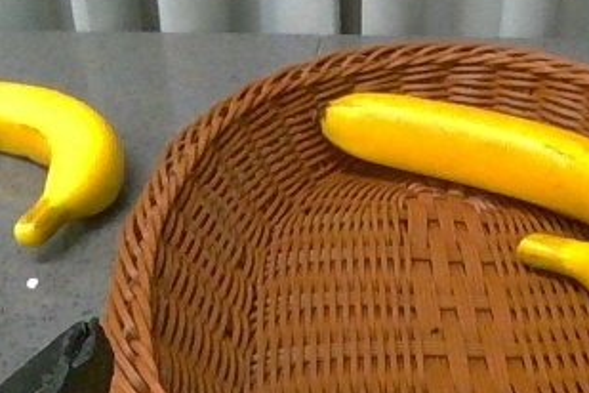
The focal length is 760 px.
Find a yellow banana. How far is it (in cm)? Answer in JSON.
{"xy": [546, 165], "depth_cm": 35.7}
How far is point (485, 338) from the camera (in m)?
0.309
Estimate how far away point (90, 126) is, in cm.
41.4
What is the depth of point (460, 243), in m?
0.362
